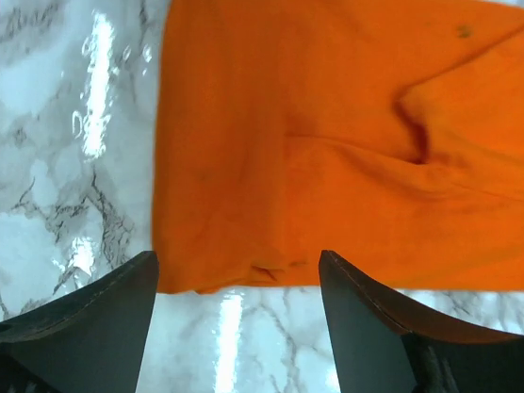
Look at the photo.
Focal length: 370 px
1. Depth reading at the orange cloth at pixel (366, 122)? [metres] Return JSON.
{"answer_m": 0.240}
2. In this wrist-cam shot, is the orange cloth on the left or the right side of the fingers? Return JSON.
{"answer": "right"}
